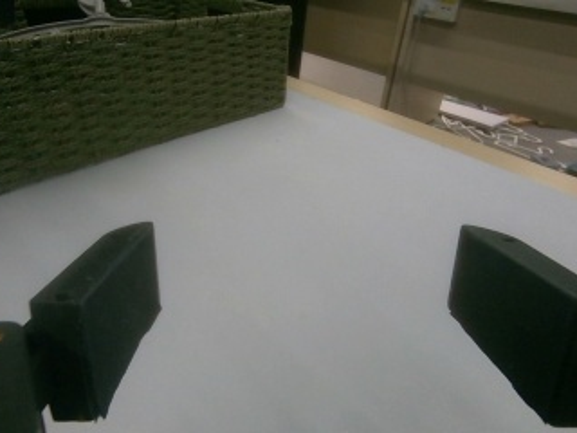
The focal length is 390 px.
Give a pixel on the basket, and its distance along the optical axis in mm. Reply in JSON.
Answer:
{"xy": [103, 82], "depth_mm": 345}

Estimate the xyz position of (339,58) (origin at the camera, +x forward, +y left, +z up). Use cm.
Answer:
(193.5, -24.9, 77.4)

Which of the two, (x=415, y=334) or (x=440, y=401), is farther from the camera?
(x=415, y=334)

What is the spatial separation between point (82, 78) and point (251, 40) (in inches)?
7.67

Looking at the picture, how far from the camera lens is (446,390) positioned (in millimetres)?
214

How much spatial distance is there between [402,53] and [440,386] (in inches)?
69.05

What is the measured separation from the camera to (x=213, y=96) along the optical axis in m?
0.440

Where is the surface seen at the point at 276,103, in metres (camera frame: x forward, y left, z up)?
(0.517, 0.016, 0.149)

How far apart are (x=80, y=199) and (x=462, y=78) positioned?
1640 mm

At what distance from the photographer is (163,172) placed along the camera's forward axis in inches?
14.67

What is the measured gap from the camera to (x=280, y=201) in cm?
34.8

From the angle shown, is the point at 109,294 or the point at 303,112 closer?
the point at 109,294

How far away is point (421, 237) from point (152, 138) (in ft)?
0.924

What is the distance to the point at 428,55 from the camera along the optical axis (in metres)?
1.653

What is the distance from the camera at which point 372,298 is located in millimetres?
263

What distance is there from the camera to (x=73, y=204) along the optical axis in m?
0.320

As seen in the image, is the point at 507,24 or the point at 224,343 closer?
the point at 224,343

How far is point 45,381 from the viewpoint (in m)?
0.065
